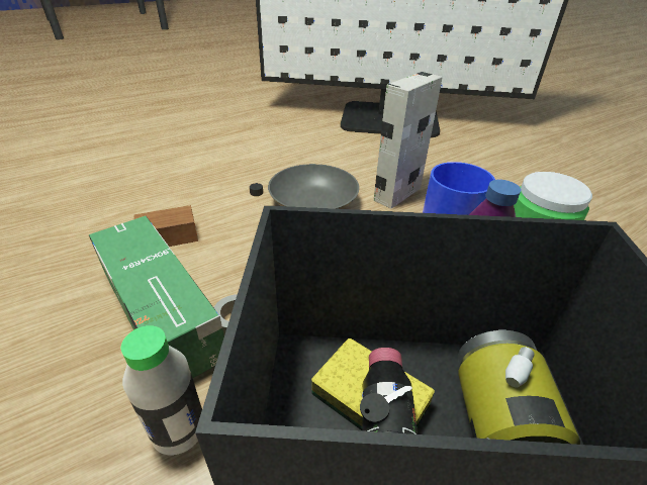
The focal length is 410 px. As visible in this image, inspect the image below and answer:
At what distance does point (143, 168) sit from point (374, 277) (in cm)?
54.8

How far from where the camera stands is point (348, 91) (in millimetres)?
1102

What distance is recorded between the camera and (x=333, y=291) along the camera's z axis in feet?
1.332

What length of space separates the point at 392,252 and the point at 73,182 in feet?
1.992

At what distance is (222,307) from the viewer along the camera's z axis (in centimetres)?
46.3

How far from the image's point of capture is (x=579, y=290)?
38.0 cm

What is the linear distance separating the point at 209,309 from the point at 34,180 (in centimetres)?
53.0

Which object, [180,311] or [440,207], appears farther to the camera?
[440,207]

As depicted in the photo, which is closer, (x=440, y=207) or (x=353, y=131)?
(x=440, y=207)

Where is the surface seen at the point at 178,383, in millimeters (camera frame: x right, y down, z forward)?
(-110, 107, 308)

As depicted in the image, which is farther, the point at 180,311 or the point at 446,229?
the point at 180,311

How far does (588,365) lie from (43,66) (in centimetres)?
152.1

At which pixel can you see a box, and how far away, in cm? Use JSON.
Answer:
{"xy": [405, 136], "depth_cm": 58.9}

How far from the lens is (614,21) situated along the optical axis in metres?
1.985

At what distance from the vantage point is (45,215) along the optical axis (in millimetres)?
624

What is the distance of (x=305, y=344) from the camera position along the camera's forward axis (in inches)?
17.44

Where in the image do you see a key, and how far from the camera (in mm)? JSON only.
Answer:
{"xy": [379, 405], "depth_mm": 313}

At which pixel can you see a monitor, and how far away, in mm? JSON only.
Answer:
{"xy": [407, 45], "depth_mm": 844}

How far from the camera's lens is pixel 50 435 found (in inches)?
14.27

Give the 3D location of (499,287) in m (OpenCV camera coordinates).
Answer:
(0.170, 0.043, 0.391)
